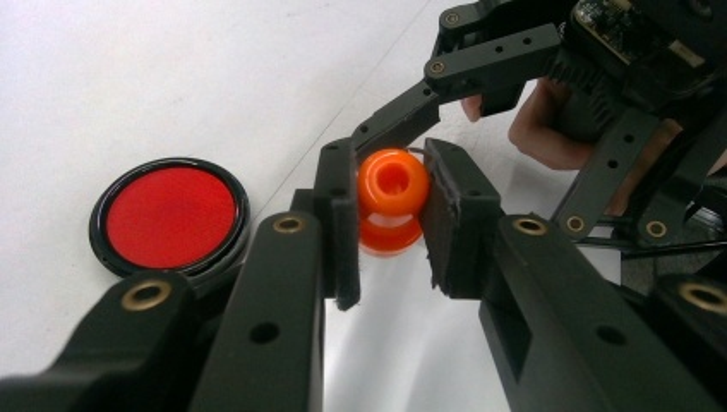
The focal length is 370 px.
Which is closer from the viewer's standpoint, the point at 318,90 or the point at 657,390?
the point at 657,390

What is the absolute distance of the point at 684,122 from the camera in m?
0.127

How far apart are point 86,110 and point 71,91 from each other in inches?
0.74

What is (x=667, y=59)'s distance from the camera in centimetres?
12.3

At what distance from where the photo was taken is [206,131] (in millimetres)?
220

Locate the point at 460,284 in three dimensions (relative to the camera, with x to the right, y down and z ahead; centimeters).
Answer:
(2.3, 1.9, 9.0)

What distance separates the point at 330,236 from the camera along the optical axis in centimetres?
8.6

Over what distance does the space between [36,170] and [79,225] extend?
4.1cm

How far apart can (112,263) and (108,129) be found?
0.304 feet

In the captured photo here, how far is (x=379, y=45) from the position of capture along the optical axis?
30.2 cm

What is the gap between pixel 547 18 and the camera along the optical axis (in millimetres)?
145

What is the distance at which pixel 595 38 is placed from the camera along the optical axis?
13.1cm

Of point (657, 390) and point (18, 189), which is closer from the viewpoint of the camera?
point (657, 390)

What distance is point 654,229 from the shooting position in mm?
119

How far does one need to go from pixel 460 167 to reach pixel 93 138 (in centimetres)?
20.4

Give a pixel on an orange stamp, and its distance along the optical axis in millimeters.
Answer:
[393,184], 108 millimeters

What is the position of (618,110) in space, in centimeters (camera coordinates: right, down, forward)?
(9.0, -3.4, 13.1)

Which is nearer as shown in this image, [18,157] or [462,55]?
[462,55]
